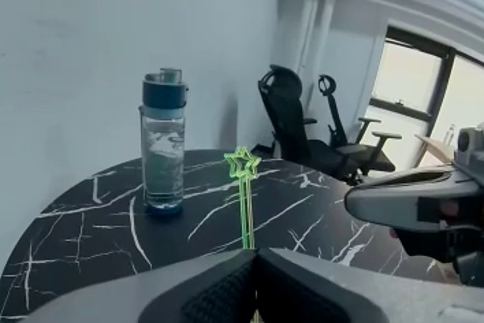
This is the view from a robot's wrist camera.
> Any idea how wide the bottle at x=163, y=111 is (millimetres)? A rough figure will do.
66mm
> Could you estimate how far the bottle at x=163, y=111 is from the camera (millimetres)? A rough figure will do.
289mm
